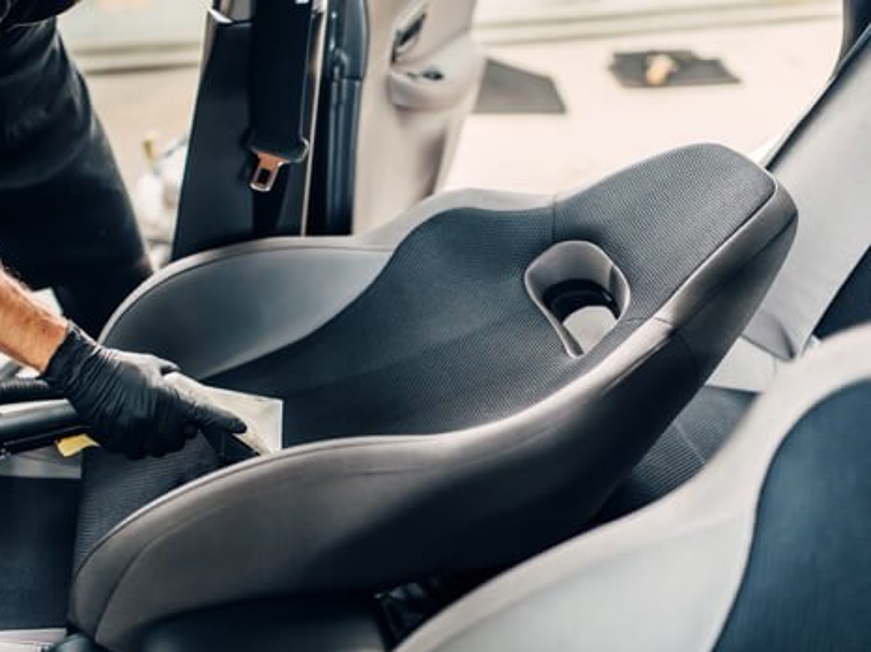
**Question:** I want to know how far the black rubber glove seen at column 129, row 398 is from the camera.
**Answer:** Looks like 1.163m.

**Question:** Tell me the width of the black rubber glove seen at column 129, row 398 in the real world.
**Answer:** 0.089m or so.

